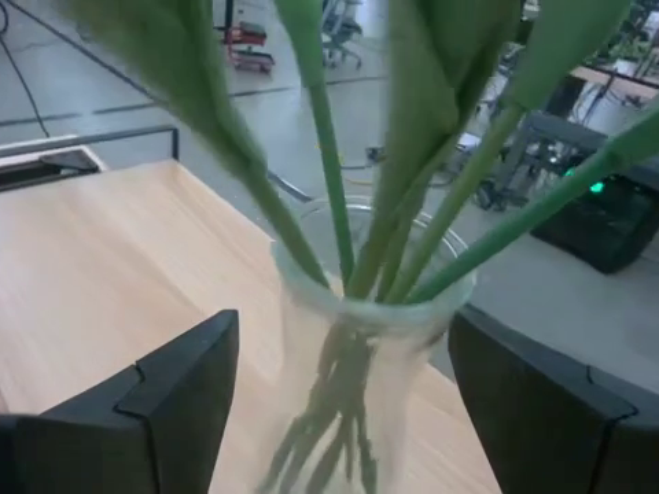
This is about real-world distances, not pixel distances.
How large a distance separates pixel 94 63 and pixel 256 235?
3885 millimetres

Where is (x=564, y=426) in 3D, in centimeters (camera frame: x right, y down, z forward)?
(3.5, 2.7, 6.9)

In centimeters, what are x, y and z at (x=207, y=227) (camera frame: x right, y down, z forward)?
(-9.4, -1.5, 33.7)

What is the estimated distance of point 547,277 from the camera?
7.405 ft

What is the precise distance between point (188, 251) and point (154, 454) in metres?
0.262

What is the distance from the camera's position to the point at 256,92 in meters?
3.605

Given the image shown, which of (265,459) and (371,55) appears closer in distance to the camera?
(265,459)

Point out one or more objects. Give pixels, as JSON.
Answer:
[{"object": "clear glass vase", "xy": [370, 357]}]

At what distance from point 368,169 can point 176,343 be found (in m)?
2.808

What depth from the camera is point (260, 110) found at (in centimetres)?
331.1

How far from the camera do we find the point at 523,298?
6.837ft

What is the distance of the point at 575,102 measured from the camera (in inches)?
106.37

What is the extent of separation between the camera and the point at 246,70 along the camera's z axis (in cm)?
400.0

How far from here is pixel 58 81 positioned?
303.4cm

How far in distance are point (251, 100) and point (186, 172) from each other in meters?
3.261

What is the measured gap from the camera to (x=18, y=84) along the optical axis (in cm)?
288.8

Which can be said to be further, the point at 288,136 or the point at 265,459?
the point at 288,136

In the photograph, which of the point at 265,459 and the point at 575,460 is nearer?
the point at 575,460
